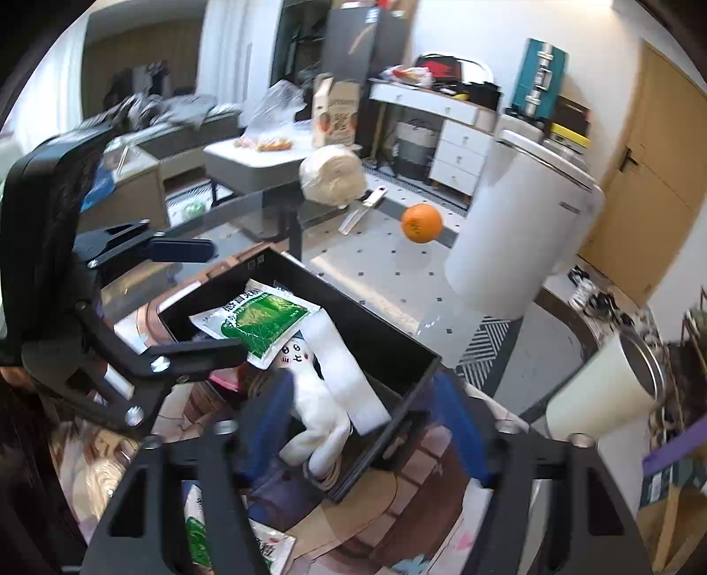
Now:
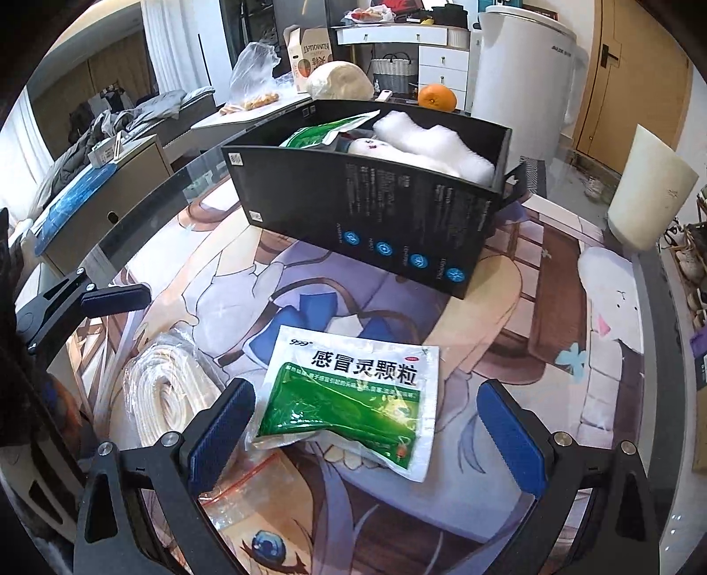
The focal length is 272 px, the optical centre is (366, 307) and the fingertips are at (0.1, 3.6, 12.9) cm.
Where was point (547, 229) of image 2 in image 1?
[451, 446]
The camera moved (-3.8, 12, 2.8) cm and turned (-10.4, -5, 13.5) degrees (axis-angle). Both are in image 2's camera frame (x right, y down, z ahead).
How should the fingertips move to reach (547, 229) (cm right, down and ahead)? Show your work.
Same point in image 1: (451, 446)
Lens distortion: too large to triangulate
Depth by eye ≈ 19.1 cm
Right of the camera ≈ 15.7 cm
Down from the camera ≈ -6.7 cm
From the fingertips = (right, down, depth) − fingertips = (15.7, -6.7, 19.1) − (0.1, 3.6, 12.9) = (15.6, -10.3, 6.2) cm
Would the fingertips close on that exact spot? no
